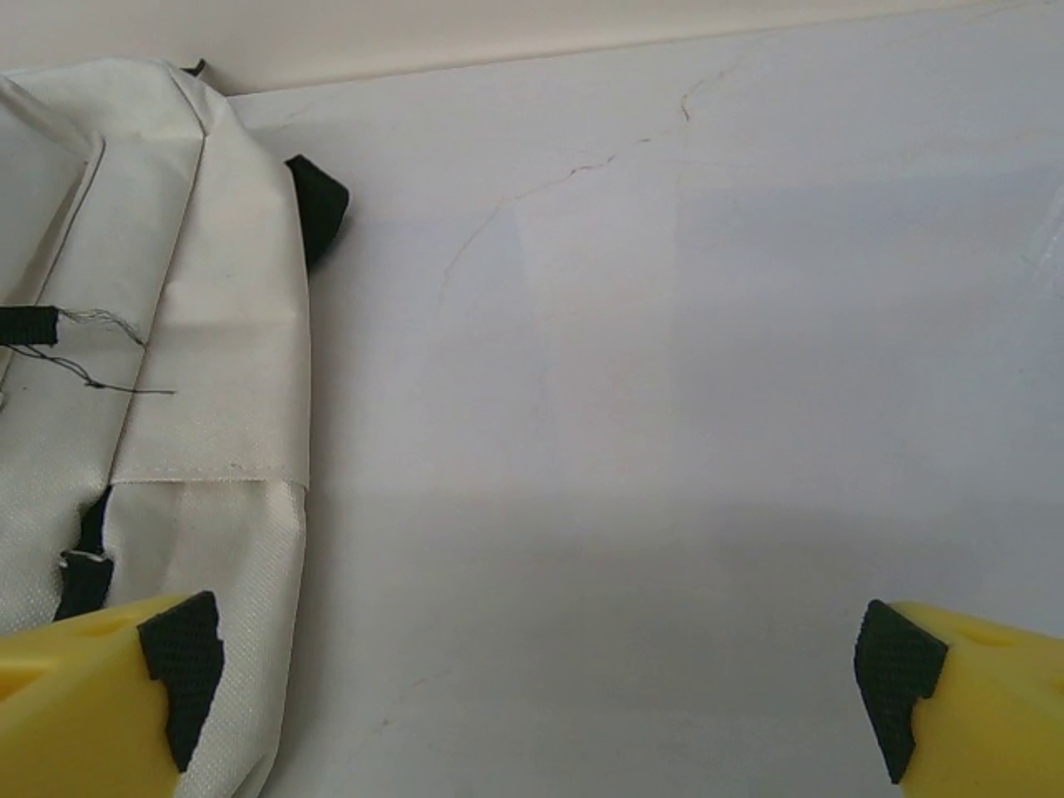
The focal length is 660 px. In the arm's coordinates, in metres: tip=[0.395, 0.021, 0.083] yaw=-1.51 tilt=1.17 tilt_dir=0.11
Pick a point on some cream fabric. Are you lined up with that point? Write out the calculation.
Cream fabric: pixel (175, 233)
Spot straight below the gripper: (577, 746)
Error right in the picture ≈ -0.138 m
Error up in the picture ≈ 0.165 m
Picture right, in the arm's axes = (cos(yaw), sin(yaw)) = (cos(-1.51), sin(-1.51)) = (0.061, -0.998)
Picture up, in the arm's axes = (-sin(yaw), cos(yaw)) = (0.998, 0.061)
Move = error right * picture right + error up * picture up = -0.138 * (0.061, -0.998) + 0.165 * (0.998, 0.061) = (0.156, 0.148) m
Goal = tip + move = (0.395, 0.021) + (0.156, 0.148) = (0.551, 0.169) m
Distance to move = sqrt(0.156^2 + 0.148^2) = 0.215 m
Lined up (within 0.02 m)? 0.215 >= 0.02, so no
